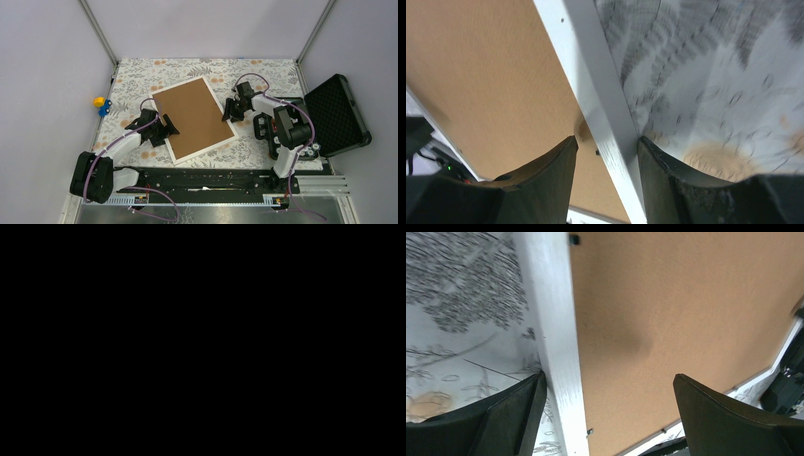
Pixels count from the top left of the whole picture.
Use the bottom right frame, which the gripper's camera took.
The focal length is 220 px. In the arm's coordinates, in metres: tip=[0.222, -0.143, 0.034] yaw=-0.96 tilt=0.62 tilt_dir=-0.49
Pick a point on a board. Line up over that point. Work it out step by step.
Board: at (682, 300)
Spot straight below the gripper: (599, 363)
Gap right in the picture ≈ 0.073 m
Gap up in the picture ≈ 0.034 m
Picture right, in the arm's axes = (cos(yaw), sin(yaw)) = (cos(-0.96), sin(-0.96)) = (0.574, -0.819)
Picture up, in the arm's axes = (-sin(yaw), cos(yaw)) = (0.819, 0.574)
Move = gap right · picture right + gap up · picture up = 0.073 · (0.574, -0.819) + 0.034 · (0.819, 0.574) = (0.070, -0.040) m
Target = tip + move = (0.222, -0.143) + (0.070, -0.040) = (0.292, -0.183) m
Length of the move = √(0.070² + (-0.040)²) = 0.081 m
Lined up before the move (within 0.02 m)? 0.081 ≥ 0.02, so no
